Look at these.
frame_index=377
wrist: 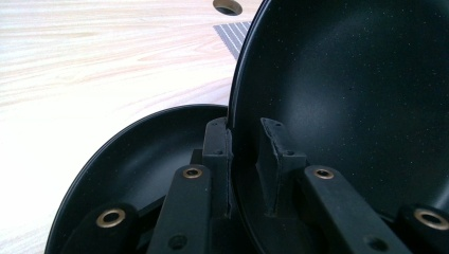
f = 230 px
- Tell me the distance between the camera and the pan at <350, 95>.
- about 15.3 cm
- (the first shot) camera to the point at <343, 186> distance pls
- about 6.5 cm
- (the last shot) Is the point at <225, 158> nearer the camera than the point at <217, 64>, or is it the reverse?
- the point at <225, 158>
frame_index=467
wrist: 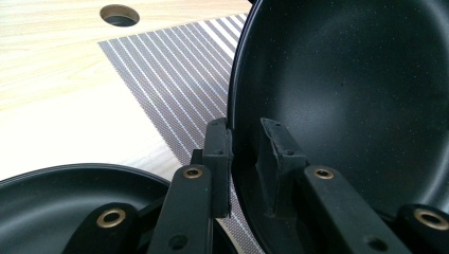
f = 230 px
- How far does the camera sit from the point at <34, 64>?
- about 23.3 cm
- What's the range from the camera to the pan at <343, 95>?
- about 15.9 cm
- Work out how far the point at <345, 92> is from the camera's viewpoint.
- about 15.9 cm
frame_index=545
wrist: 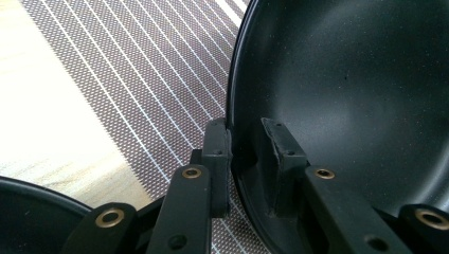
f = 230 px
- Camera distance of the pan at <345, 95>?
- about 15.9 cm
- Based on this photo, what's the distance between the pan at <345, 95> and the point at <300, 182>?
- about 10.9 cm
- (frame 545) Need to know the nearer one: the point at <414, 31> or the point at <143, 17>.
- the point at <414, 31>
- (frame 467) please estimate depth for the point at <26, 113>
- about 20.4 cm
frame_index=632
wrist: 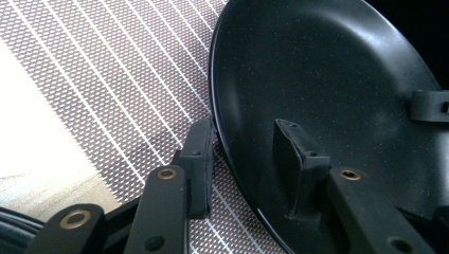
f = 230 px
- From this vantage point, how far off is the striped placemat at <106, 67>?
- about 11.8 cm
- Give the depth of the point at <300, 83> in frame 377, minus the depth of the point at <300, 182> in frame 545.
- 6.4 cm
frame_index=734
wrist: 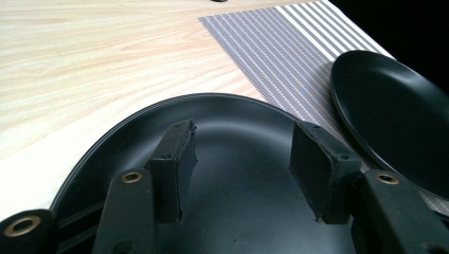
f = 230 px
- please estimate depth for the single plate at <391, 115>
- about 29.7 cm
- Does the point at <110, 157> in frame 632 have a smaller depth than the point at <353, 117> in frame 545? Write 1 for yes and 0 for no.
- 1
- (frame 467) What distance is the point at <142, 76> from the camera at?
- about 26.6 cm
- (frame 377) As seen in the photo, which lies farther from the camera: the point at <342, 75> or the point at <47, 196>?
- the point at <47, 196>
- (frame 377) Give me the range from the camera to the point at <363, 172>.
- about 15.8 cm
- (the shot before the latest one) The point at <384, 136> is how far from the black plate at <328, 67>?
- about 6.8 cm
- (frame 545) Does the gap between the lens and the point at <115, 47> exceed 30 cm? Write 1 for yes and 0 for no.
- 0
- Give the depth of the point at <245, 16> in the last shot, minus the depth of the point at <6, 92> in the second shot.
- 12.9 cm
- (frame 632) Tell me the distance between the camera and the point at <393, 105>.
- about 18.7 cm
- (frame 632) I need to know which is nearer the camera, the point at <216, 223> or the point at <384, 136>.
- the point at <216, 223>
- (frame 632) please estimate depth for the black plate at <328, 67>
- about 18.0 cm
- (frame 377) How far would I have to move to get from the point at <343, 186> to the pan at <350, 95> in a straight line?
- about 10.8 cm
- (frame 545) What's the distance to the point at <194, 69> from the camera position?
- about 18.1 cm
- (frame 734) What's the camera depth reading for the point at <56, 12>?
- about 24.1 cm
